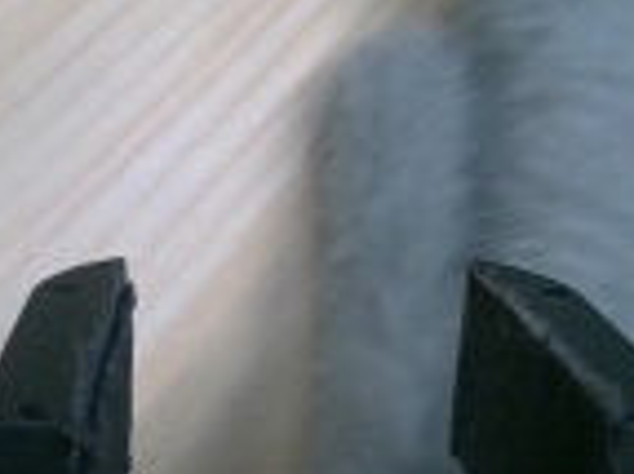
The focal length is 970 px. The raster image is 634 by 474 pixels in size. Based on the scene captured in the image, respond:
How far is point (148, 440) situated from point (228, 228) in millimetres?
38

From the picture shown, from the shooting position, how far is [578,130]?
0.509 ft

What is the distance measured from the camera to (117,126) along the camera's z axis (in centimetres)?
16.1

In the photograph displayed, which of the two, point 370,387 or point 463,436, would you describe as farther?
point 370,387

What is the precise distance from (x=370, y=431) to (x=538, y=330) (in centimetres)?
5.9

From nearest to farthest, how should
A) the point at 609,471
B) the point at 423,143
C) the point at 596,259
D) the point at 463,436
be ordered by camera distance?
the point at 609,471 → the point at 463,436 → the point at 596,259 → the point at 423,143

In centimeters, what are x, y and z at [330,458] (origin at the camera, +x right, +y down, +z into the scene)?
(0.2, 3.3, 14.4)

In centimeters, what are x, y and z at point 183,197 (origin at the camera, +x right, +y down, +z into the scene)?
(-2.2, -0.6, 15.8)

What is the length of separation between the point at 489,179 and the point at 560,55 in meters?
0.024

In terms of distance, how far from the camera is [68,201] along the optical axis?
0.153 metres

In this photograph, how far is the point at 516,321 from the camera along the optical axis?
0.305 feet

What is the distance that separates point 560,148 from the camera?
0.493 feet

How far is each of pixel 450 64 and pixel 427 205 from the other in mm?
27

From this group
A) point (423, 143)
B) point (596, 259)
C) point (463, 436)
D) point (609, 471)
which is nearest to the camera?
point (609, 471)

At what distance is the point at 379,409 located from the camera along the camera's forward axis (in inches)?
5.69

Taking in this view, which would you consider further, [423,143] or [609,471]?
[423,143]

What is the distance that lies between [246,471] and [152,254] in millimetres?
37

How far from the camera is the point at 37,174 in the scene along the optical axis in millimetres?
154

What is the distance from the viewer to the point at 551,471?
0.084 metres

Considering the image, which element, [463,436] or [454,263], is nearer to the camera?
[463,436]

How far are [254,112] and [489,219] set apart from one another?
4.5 centimetres

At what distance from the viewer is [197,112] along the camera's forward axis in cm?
16.6

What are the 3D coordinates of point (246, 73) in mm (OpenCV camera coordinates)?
(-13, -29, 171)
